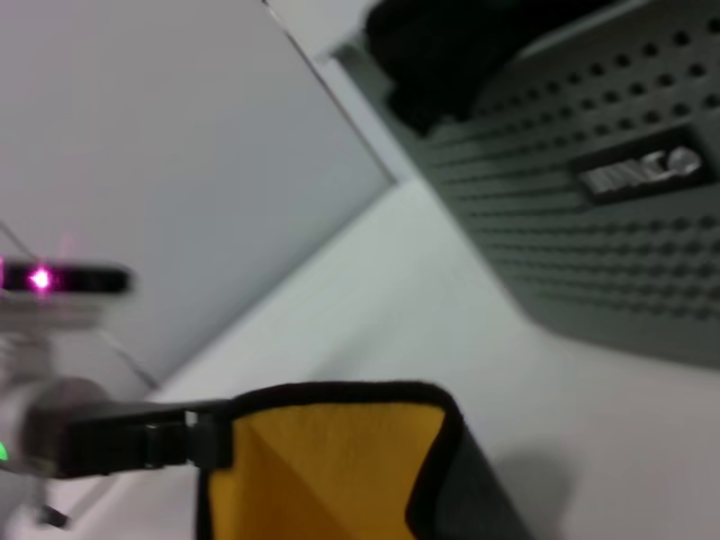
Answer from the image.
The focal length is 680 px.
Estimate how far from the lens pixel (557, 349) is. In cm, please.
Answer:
41.2 centimeters.
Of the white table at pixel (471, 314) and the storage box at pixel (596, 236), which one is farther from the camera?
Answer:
the white table
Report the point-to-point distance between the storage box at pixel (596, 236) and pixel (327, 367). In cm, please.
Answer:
Close to 32.2 centimeters.
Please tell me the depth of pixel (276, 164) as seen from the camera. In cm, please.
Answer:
Approximately 86.0 centimeters.
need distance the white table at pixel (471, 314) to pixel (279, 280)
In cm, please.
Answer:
About 39.8 centimeters, straight-line.
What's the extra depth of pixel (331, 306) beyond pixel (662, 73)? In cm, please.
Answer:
49.1 centimeters behind.
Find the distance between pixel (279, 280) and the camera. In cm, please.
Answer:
86.2 centimeters.
